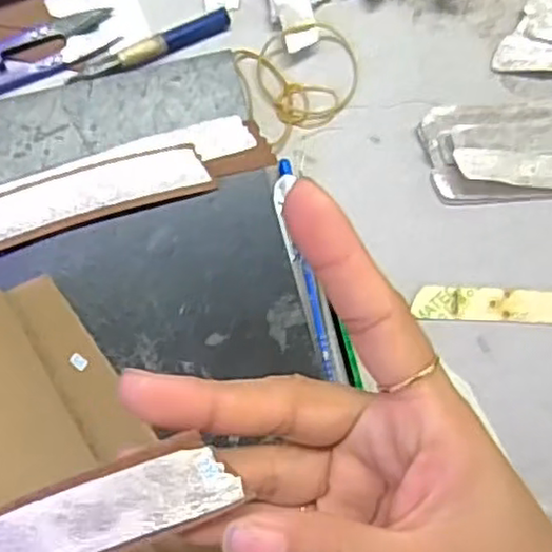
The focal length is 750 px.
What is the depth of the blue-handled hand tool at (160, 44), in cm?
38.2
